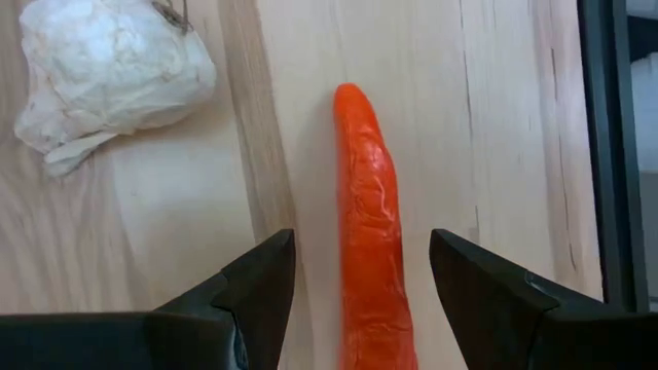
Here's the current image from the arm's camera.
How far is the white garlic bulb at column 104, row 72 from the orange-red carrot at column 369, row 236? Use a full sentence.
Measured in 3D, the distance from the white garlic bulb at column 104, row 72 to the orange-red carrot at column 369, row 236 is 3.2 inches.
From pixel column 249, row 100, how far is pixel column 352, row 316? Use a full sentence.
Pixel column 249, row 100 and pixel column 352, row 316 sit about 3.2 inches from each other.
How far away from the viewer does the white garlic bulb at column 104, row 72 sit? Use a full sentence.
In camera coordinates, the white garlic bulb at column 104, row 72 has a depth of 3.1 inches.
